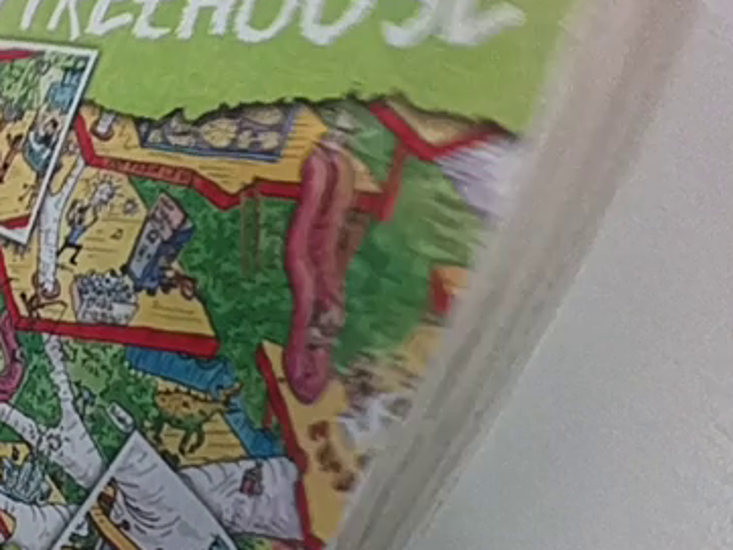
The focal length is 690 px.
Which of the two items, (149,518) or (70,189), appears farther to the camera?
(70,189)

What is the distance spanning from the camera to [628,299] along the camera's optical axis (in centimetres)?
10.2

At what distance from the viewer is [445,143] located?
0.284ft

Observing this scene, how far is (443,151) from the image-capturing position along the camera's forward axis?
86 mm

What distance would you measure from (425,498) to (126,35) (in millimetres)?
93

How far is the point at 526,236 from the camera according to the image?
0.095m

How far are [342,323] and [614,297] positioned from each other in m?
0.045

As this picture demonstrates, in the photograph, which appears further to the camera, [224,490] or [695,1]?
[695,1]

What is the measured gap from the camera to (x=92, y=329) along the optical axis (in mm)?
100

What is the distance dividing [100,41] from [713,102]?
0.107 metres

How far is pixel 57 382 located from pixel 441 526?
0.214ft

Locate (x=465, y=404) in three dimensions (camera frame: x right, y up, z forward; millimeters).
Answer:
(15, -19, 103)

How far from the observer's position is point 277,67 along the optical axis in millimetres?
98

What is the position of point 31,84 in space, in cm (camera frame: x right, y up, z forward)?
(-6.4, 3.8, 12.0)

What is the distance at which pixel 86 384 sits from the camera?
0.098 metres

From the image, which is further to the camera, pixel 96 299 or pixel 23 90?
pixel 23 90

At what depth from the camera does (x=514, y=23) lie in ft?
0.284

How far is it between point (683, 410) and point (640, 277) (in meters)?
0.021

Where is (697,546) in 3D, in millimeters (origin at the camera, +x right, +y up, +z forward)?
(51, -39, 91)

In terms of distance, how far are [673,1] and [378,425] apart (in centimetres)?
8.8

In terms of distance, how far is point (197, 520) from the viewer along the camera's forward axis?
0.086m
